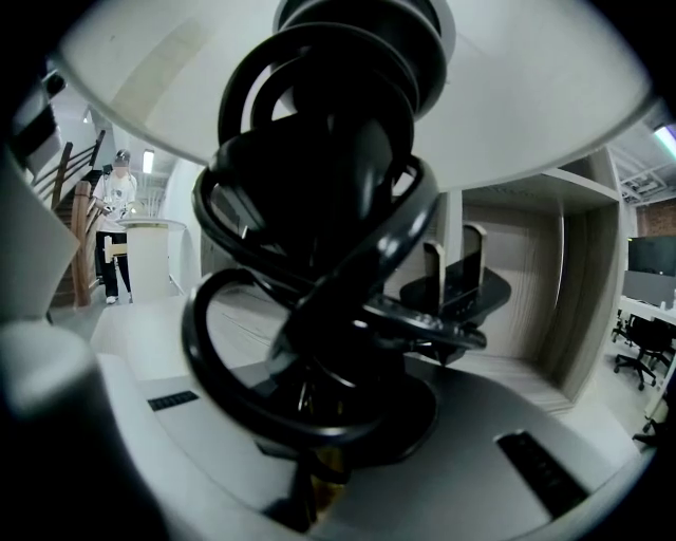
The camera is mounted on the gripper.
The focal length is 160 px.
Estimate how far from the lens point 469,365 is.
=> Approximately 14.3 cm
